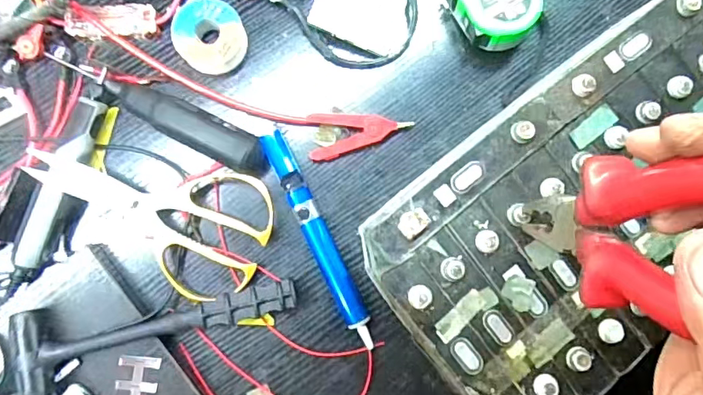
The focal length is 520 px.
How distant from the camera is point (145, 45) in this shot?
1.395 ft

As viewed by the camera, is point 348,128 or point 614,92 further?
point 348,128

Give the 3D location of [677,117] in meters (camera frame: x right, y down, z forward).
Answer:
(0.118, -0.029, 0.184)

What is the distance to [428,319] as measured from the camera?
1.096 ft

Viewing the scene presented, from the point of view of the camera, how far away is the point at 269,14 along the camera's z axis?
43.6 cm

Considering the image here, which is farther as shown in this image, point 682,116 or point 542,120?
point 542,120

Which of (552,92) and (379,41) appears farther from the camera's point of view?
(379,41)

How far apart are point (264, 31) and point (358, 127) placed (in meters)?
0.11

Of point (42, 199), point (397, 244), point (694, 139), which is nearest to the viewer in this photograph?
point (694, 139)

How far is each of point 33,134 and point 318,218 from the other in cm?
23.5

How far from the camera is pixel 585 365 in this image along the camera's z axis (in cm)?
32.8

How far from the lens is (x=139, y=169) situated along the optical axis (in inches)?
17.66

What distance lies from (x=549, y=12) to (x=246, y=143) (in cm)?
28.7

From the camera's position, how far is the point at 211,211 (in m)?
0.42

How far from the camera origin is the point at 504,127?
0.34 meters

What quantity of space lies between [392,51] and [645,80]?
7.60 inches

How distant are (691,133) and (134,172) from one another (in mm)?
404

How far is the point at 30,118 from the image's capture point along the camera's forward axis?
41.9cm

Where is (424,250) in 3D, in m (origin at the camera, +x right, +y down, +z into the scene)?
(0.047, 0.034, 0.335)

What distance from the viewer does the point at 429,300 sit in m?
0.33

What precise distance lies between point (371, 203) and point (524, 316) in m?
0.16

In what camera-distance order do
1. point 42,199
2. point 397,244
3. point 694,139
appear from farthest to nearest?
point 42,199, point 397,244, point 694,139

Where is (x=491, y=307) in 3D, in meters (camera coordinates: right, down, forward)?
(0.091, 0.071, 0.335)
